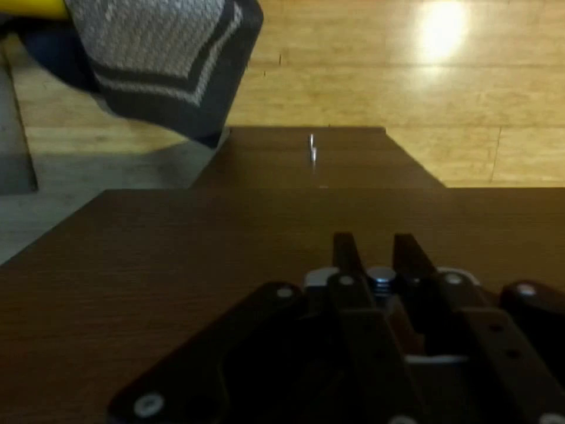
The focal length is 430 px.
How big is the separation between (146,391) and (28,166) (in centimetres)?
117.5

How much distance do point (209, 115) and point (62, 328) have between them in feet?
3.01

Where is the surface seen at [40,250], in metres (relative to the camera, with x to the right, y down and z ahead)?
(-0.129, 0.021, 0.235)

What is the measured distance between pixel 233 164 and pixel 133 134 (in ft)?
1.53

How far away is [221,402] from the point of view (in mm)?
86

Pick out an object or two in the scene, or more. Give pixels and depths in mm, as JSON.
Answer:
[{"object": "knob", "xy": [382, 275], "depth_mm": 159}]

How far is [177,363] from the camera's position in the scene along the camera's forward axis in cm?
9.5

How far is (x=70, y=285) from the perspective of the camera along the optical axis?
7.94 inches

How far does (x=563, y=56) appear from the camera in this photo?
983 mm

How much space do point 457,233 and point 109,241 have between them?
198mm

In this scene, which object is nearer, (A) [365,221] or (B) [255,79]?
(A) [365,221]

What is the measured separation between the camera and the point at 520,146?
1054 millimetres

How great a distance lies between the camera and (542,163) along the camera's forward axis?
106.8 cm

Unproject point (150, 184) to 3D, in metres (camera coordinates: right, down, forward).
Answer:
(-0.336, -0.070, 1.110)

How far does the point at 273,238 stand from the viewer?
0.24 m

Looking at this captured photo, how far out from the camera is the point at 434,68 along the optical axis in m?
0.99

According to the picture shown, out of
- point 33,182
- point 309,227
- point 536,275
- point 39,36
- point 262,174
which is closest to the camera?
point 536,275

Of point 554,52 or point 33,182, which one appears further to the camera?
point 33,182
